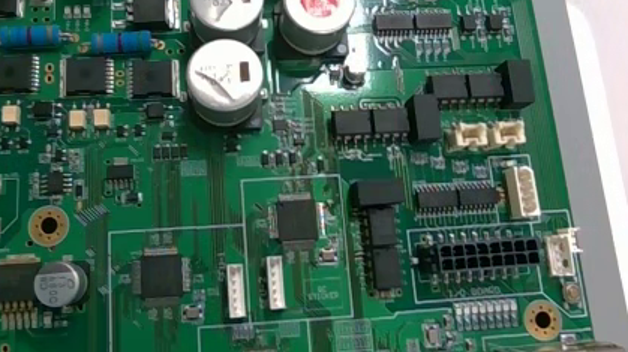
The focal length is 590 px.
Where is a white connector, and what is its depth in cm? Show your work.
Location: (522, 187)
Edges: (519, 167), (526, 217)
Span in pixels = √((526 - 519)² + (217 - 167)²) = 50 px
Physical span ≈ 1.3 cm
Distance from the camera = focal length · physical span / span in pixels = 590 · 1.3 / 50 = 15.3 cm
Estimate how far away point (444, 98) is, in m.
0.15
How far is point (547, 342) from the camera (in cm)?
14.2
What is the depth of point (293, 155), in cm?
14.7
